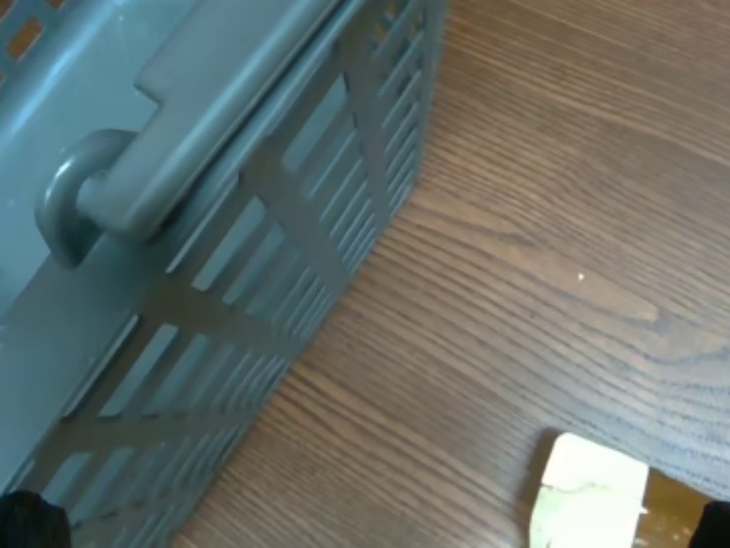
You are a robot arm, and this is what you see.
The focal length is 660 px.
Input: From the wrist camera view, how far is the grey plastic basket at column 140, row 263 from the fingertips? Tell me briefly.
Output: 0.062 m away.
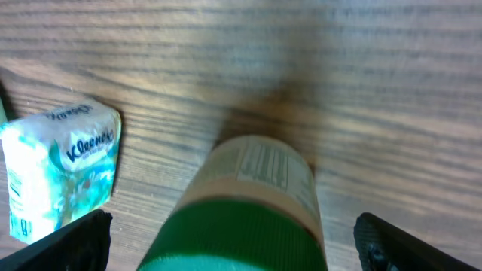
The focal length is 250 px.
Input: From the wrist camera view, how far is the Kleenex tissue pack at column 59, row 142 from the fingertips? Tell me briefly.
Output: 0.090 m away.
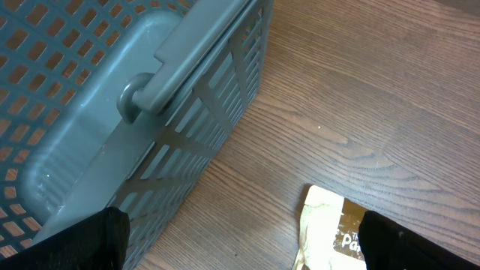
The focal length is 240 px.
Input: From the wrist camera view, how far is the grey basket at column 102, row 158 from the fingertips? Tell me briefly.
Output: 0.072 m away.
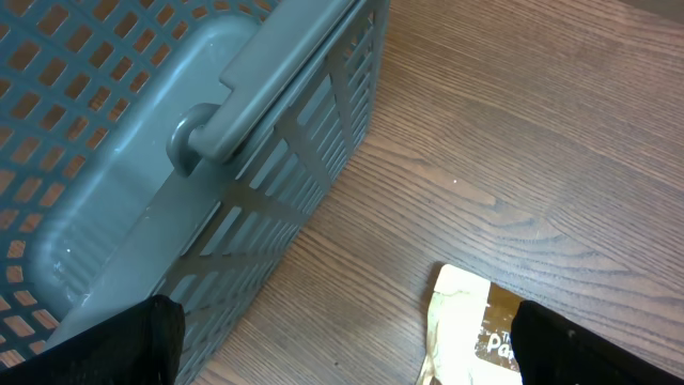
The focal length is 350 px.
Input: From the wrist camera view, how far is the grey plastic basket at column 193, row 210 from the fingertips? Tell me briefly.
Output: 0.062 m away.
